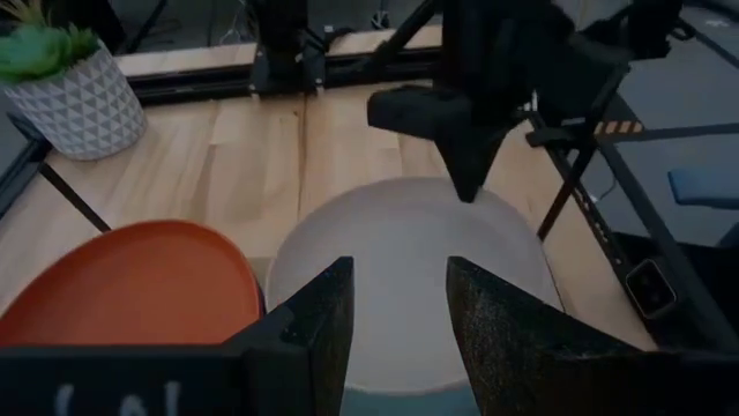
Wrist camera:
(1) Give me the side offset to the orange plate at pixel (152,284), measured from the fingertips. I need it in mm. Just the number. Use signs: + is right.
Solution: -187
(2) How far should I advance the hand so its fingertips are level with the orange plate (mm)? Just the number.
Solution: 163
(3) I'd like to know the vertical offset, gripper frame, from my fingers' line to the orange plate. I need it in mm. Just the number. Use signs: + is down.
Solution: +102
